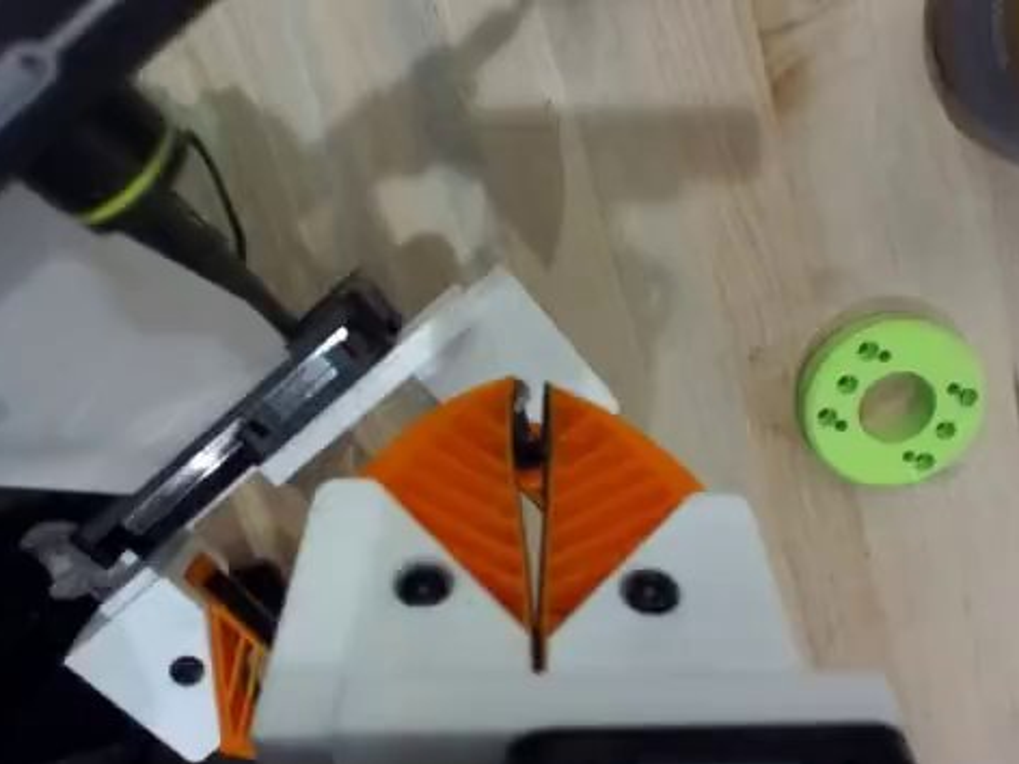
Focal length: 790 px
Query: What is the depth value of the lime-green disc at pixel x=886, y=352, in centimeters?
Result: 39.0 centimeters.
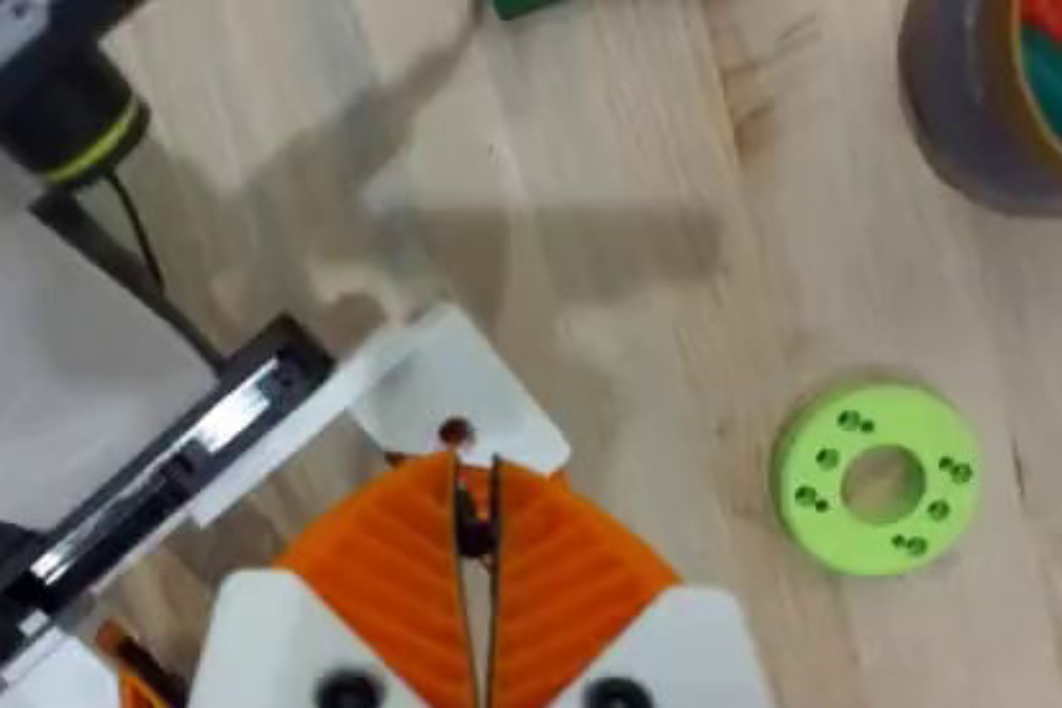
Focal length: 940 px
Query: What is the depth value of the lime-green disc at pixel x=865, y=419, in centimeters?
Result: 41.4 centimeters.
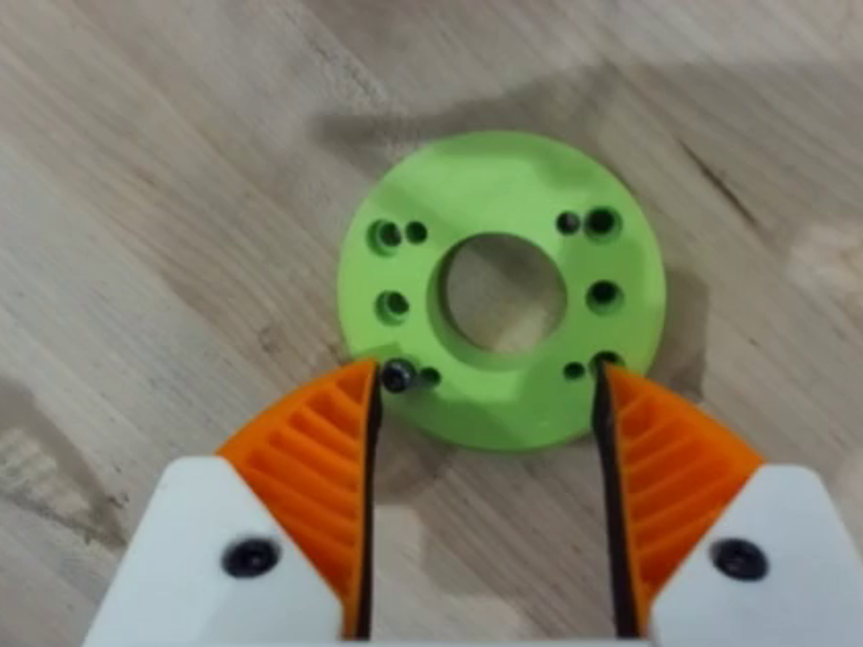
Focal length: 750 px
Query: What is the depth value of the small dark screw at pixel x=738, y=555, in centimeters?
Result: 14.2 centimeters.
